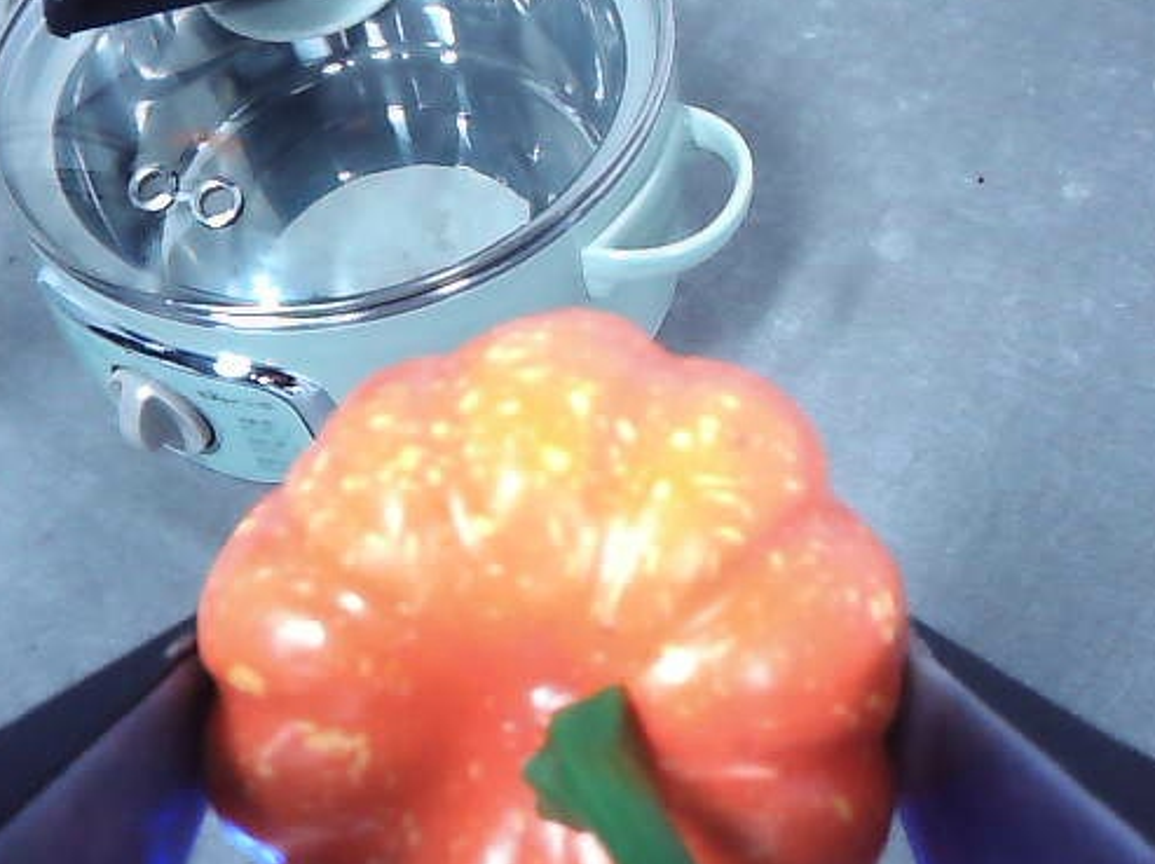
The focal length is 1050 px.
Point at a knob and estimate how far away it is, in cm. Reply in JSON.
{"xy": [155, 415], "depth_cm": 35.5}
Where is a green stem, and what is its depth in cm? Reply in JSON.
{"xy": [589, 773], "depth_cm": 8.8}
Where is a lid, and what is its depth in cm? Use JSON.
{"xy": [202, 169], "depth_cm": 46.8}
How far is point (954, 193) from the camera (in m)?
0.492
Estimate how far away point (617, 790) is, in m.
0.087
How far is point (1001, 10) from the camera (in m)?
0.549
